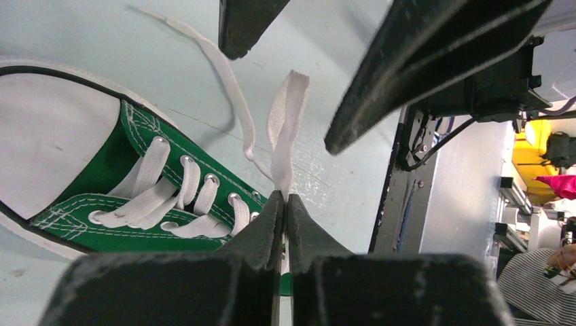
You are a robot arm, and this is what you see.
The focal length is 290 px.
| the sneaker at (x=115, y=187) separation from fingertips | 3 in. |
